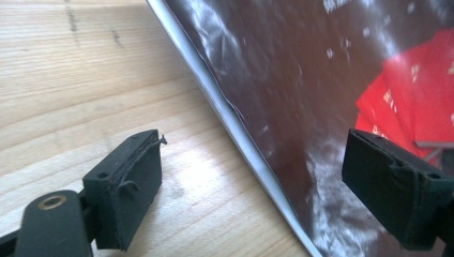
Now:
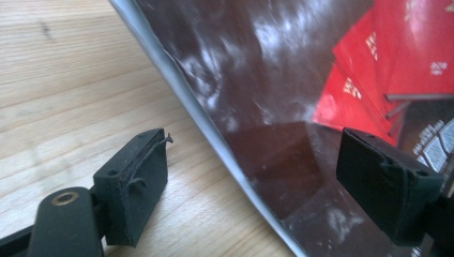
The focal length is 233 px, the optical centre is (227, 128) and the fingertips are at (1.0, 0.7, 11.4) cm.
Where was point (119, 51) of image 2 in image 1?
[175, 58]
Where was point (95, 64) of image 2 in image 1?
[156, 68]
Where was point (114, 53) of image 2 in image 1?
[171, 58]
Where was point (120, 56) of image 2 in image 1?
[176, 61]
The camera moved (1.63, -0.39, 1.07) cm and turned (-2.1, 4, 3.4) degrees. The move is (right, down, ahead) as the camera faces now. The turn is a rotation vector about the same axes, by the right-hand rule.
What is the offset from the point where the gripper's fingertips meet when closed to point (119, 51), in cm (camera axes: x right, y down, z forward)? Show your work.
In image 1: (175, 58)
Lens distortion: small
With the camera's turn undone = (175, 58) rotated by (2.1, -4, -3.4) degrees = (152, 51)
Shift in x = 152 - 119 = 33 px
Pixels from centre = 152 - 227 = -75 px
Depth = (focal length * move right - pixels from centre * move ahead) / shift = (233 * 1.63 - (-75) * 1.07) / 33 = (379.79 - (-80.25)) / 33 = 460.04 / 33 = 13.9 cm
Right of the camera = (x - centre x) * depth / focal length = (119 - 227) * 13.9 / 233 = -6.4 cm
Down from the camera = (y - centre y) * depth / focal length = (51 - 128) * 13.9 / 233 = -4.6 cm
From the fingertips = (right, down, depth) - fingertips = (-6.4, -4.6, 13.9) - (1.0, 0.7, 11.4) = (-7.4, -5.3, 2.5) cm
Between the fingers? no
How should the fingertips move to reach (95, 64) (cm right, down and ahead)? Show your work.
In image 1: (156, 68)
Lens distortion: small
With the camera's turn undone = (156, 68) rotated by (2.1, -4, -3.4) degrees = (133, 62)
Shift in x = 133 - 95 = 38 px
Pixels from centre = 133 - 227 = -94 px
Depth = (focal length * move right - pixels from centre * move ahead) / shift = (233 * 1.63 - (-94) * 1.07) / 38 = (379.79 - (-100.58)) / 38 = 480.37 / 38 = 12.6 cm
Right of the camera = (x - centre x) * depth / focal length = (95 - 227) * 12.6 / 233 = -7.1 cm
Down from the camera = (y - centre y) * depth / focal length = (64 - 128) * 12.6 / 233 = -3.5 cm
From the fingertips = (right, down, depth) - fingertips = (-7.1, -3.5, 12.6) - (1.0, 0.7, 11.4) = (-8.1, -4.2, 1.2) cm
Between the fingers? no
